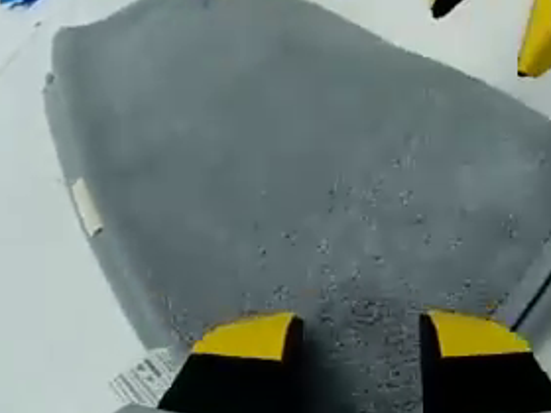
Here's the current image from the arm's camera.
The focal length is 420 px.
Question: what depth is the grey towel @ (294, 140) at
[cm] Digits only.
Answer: 19.4

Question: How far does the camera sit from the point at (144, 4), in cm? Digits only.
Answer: 31.4

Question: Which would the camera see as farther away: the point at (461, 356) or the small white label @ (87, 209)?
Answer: small white label @ (87, 209)

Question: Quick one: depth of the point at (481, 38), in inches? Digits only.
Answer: 8.1

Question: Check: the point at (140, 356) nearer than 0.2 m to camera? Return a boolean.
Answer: True

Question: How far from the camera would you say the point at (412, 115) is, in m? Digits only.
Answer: 0.180

